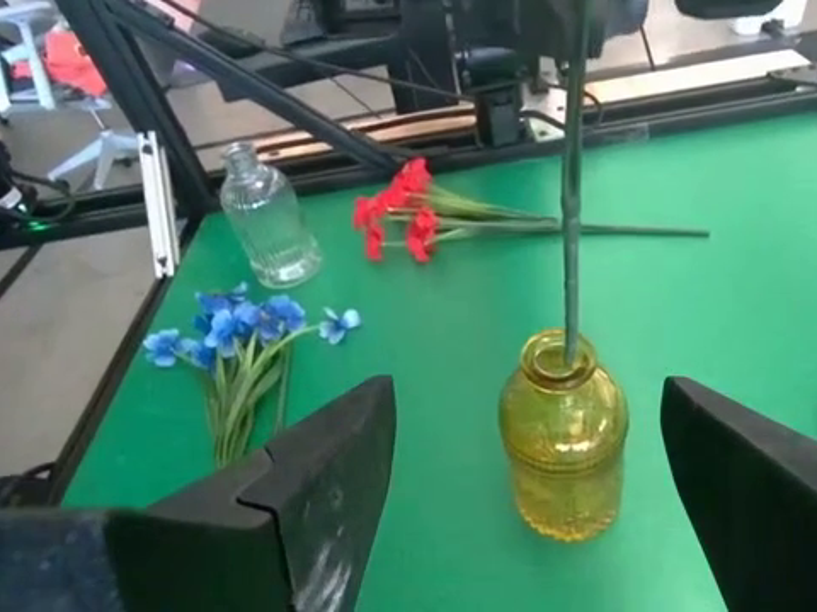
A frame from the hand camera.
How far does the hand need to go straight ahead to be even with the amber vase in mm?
about 126 mm
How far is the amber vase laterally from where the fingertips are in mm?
right by 26 mm
